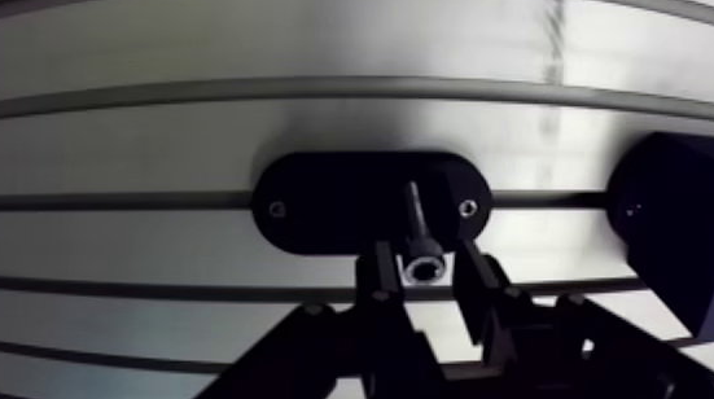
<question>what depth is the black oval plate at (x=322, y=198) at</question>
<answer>207 mm.</answer>
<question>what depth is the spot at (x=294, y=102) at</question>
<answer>204 mm.</answer>
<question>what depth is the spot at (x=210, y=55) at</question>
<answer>194 mm.</answer>
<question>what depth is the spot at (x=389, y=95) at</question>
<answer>209 mm.</answer>
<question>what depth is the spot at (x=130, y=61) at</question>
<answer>192 mm.</answer>
